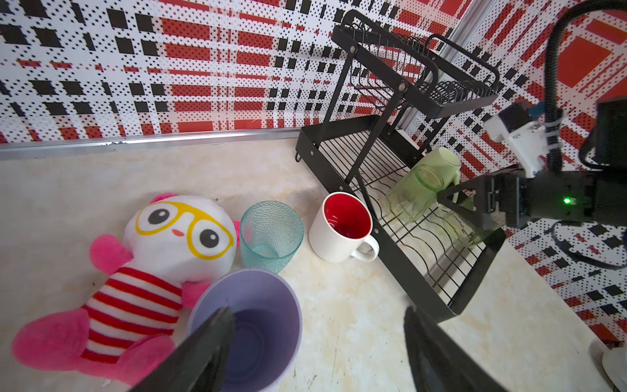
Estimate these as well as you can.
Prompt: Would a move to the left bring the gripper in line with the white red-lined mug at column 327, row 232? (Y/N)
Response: N

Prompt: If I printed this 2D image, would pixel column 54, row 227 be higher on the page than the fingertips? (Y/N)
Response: Y

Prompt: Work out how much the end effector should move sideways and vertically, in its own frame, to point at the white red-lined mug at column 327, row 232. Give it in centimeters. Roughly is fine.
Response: Right by 2 cm and down by 11 cm

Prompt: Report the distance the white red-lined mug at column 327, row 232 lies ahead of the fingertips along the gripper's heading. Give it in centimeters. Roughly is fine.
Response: 20 cm

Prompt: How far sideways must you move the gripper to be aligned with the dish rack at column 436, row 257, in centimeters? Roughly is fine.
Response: Right by 24 cm

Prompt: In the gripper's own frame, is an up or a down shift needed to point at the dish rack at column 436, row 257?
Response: Down

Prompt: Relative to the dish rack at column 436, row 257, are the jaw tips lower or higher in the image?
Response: Lower

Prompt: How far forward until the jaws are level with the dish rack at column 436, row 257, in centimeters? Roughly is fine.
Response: 28 cm

